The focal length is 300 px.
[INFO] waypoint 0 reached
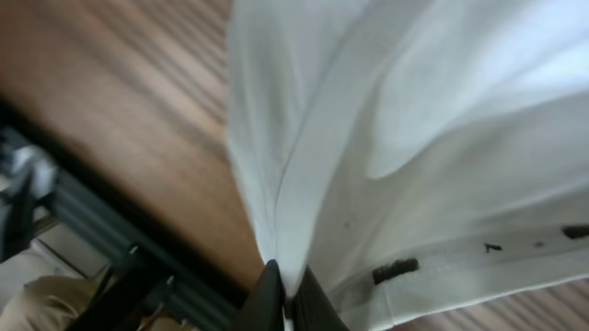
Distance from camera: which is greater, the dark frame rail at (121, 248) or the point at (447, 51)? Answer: The dark frame rail at (121, 248)
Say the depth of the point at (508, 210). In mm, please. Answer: 156 millimetres
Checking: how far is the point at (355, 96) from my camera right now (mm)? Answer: 150 millimetres
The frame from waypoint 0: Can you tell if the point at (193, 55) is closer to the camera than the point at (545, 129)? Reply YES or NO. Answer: NO
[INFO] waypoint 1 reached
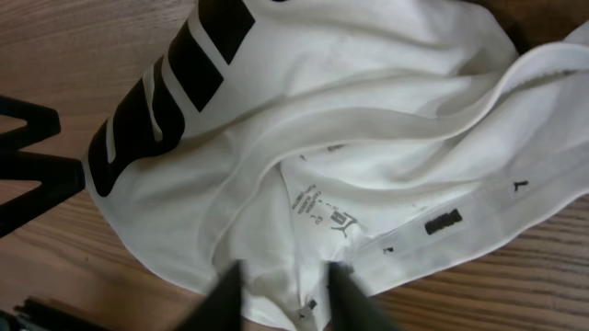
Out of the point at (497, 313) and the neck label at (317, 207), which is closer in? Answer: The neck label at (317, 207)
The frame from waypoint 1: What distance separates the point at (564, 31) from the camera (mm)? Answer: 121 millimetres
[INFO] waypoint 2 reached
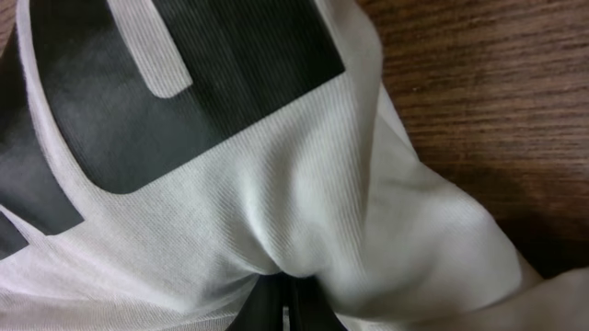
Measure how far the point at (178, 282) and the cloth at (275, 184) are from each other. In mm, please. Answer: 43 millimetres
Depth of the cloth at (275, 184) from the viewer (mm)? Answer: 72 millimetres
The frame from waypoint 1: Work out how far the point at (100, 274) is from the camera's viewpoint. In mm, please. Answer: 331 millimetres
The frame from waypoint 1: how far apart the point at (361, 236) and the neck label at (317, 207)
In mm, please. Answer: 24 millimetres
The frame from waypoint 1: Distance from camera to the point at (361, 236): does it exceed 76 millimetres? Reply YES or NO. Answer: YES
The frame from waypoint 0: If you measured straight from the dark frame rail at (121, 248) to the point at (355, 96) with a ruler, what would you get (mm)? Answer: 227 millimetres
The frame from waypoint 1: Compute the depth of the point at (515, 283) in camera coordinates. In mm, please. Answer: 162 millimetres
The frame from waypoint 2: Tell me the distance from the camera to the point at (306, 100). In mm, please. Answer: 66 millimetres
